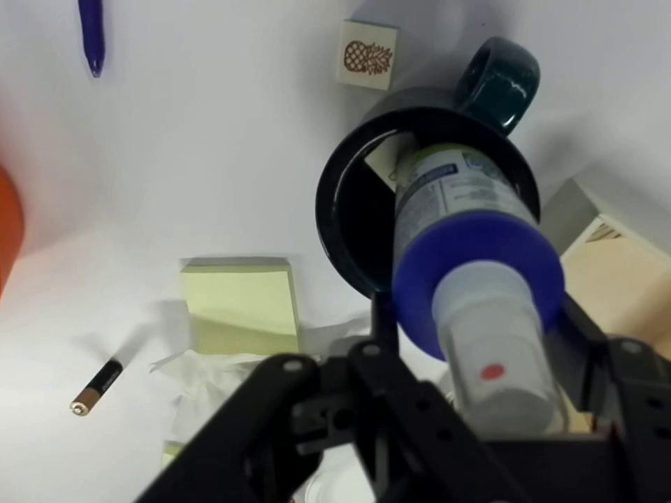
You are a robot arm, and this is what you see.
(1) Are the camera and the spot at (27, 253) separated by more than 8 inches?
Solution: Yes.
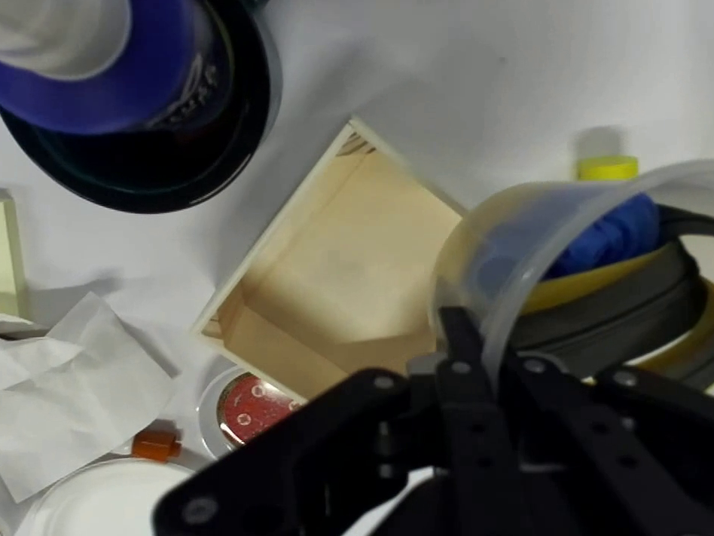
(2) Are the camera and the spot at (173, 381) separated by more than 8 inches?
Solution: Yes.
